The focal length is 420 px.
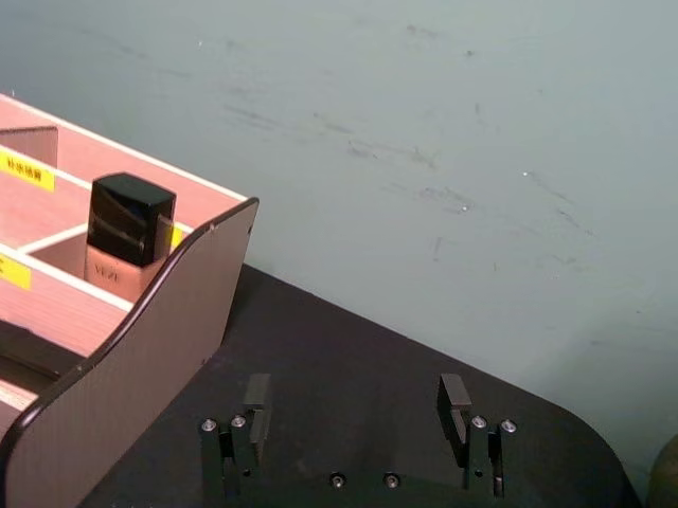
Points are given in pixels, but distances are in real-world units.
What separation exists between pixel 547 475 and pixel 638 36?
36.7cm

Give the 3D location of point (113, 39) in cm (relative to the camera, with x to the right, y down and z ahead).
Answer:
(-24.3, -23.5, 45.1)

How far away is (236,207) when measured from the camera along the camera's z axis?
10.50 inches

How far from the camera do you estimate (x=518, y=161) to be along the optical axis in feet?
1.27

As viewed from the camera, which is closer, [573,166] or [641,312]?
[573,166]

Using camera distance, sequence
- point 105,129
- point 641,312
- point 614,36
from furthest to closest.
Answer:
point 105,129
point 641,312
point 614,36

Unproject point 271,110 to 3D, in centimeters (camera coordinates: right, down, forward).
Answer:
(-6.7, -14.9, 43.2)

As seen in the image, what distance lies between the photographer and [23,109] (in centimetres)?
31.3

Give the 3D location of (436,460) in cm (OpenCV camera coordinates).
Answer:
(7.8, 16.1, 32.3)

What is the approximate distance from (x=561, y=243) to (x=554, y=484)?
0.697ft

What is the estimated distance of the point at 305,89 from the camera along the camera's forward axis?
41.6 centimetres

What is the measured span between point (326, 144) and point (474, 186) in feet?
0.50

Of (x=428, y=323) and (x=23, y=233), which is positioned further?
(x=428, y=323)

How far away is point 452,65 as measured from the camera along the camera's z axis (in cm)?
37.3

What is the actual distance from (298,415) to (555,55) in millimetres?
364

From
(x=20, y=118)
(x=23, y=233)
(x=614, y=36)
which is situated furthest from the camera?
(x=614, y=36)

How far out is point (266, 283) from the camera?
1.525 ft

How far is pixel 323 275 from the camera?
482 mm

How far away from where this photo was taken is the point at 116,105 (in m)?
0.48

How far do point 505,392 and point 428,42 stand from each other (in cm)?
35.1

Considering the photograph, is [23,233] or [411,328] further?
[411,328]

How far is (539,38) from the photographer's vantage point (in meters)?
0.35

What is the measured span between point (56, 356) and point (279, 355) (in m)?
0.18
